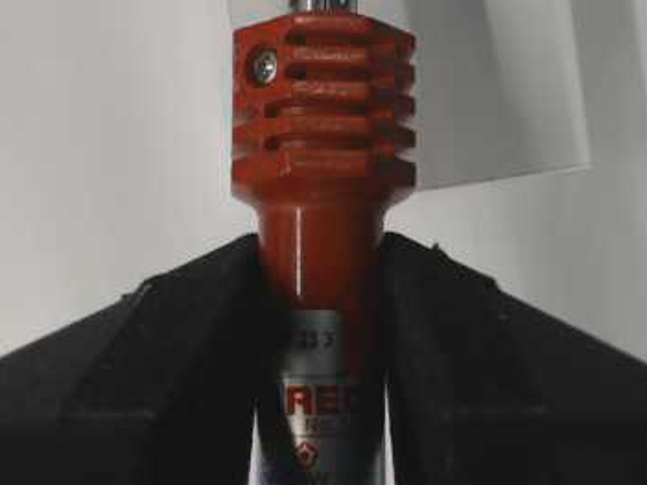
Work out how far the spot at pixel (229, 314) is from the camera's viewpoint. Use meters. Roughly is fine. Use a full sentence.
In camera coordinates, the spot at pixel (229, 314) has a depth of 0.12 m.

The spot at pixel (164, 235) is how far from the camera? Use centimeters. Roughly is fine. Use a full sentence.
The spot at pixel (164, 235) lies at roughly 21 cm from the camera.

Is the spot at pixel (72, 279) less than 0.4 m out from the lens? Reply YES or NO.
YES

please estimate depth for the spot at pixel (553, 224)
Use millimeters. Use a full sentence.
Looking through the camera, the spot at pixel (553, 224) is about 209 mm away.

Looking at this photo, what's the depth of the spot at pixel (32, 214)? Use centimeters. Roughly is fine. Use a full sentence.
From where the picture was taken, the spot at pixel (32, 214) is about 21 cm away.

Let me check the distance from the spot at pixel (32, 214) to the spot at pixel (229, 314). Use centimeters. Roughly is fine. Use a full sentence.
The segment joining the spot at pixel (32, 214) and the spot at pixel (229, 314) has a length of 11 cm.

